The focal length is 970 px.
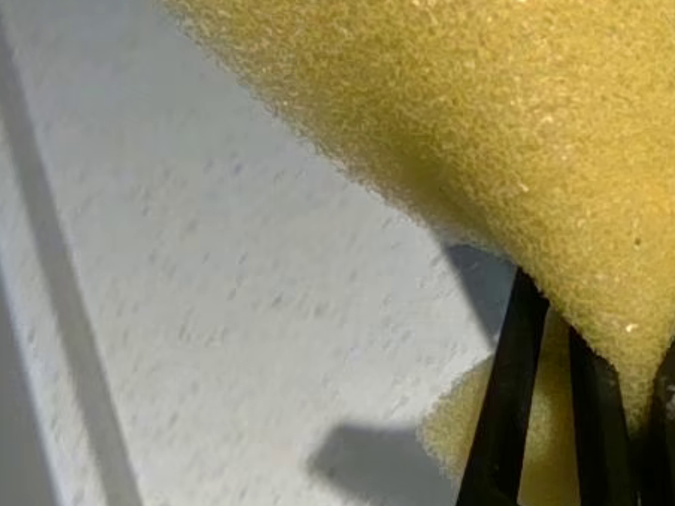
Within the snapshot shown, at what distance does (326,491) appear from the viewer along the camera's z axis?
0.402 metres

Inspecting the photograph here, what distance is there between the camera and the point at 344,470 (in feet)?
1.327

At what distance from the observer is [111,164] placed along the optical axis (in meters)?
0.496

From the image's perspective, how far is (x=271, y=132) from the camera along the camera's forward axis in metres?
0.485

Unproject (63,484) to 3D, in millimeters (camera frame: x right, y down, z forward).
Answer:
(-97, 85, 380)

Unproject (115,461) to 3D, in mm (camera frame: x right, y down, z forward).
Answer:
(-84, 83, 409)

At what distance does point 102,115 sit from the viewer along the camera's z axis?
1.688 ft

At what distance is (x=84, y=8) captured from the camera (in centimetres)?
55.5

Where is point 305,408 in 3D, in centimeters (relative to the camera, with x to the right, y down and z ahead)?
(-1.1, 6.5, 41.9)

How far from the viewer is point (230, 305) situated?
447mm

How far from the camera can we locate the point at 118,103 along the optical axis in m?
0.515

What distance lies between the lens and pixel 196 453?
0.420 metres
